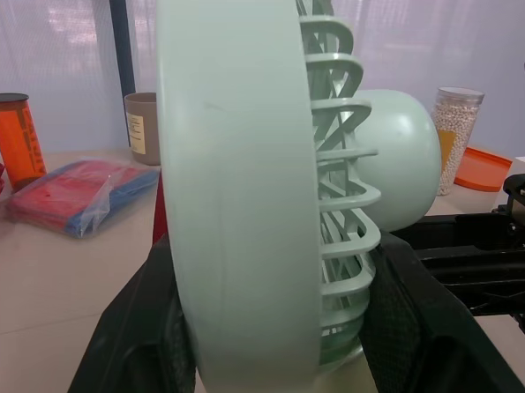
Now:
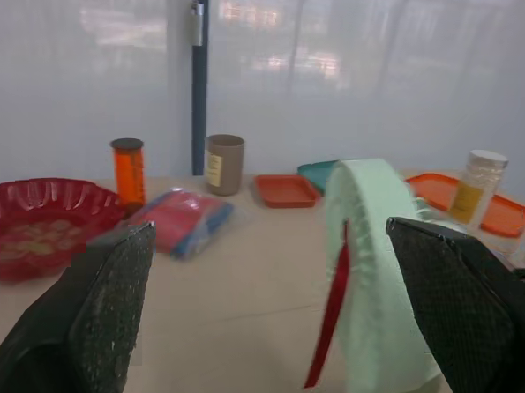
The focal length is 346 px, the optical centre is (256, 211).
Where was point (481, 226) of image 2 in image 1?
[457, 180]
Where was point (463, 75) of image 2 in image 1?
[432, 21]
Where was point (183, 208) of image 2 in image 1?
[87, 179]
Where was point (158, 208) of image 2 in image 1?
[55, 180]
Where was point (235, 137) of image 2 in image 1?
hidden
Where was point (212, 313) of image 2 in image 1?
[100, 304]
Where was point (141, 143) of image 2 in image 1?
[26, 96]
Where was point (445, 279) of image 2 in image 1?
on the gripper
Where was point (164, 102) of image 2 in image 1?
[84, 64]
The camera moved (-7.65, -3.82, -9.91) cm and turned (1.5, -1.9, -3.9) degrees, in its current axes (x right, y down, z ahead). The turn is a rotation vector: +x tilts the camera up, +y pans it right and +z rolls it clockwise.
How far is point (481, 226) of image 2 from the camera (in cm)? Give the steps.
Match in image 1: (457, 180)
Lens distortion: small
With the camera's turn undone = (457, 180) rotated by (-1.5, 1.9, 3.9) degrees = (474, 203)
Disparity in y = 203 - 226 = -23 px
Pixels from centre = 203 - 211 = -8 px
Depth = (focal length * move down - pixels from centre * move ahead) / disparity = (346 * (-3.82) - (-8) * (-9.91)) / (-23) = (-1321.72 - 79.28) / (-23) = -1401 / (-23) = 60.9 cm
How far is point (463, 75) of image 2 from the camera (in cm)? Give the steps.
Match in image 1: (432, 21)
Lens distortion: small
With the camera's turn undone = (432, 21) rotated by (-1.5, 1.9, 3.9) degrees = (457, 42)
Disparity in y = 42 - 75 = -33 px
Pixels from centre = 42 - 211 = -169 px
Depth = (focal length * move down - pixels from centre * move ahead) / disparity = (346 * (-3.82) - (-169) * (-9.91)) / (-33) = (-1321.72 - 1674.79) / (-33) = -2996.51 / (-33) = 90.8 cm
